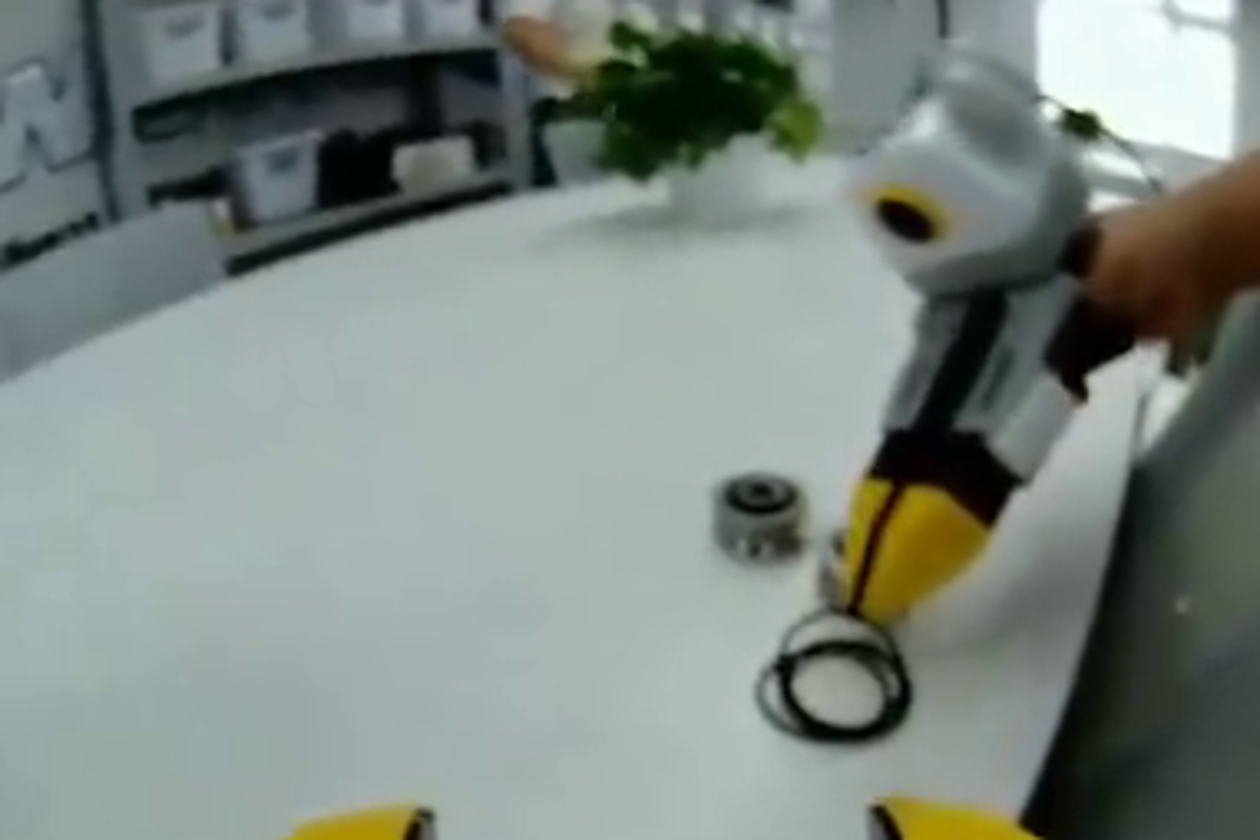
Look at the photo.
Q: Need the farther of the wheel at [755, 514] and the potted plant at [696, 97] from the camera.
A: Between the potted plant at [696, 97] and the wheel at [755, 514], the one that lies farther from the camera is the potted plant.
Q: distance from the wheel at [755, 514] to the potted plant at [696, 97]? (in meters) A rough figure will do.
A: Going straight from the wheel at [755, 514] to the potted plant at [696, 97] covers 0.74 meters.
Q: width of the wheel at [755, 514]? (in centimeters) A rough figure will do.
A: The wheel at [755, 514] measures 4 centimeters across.
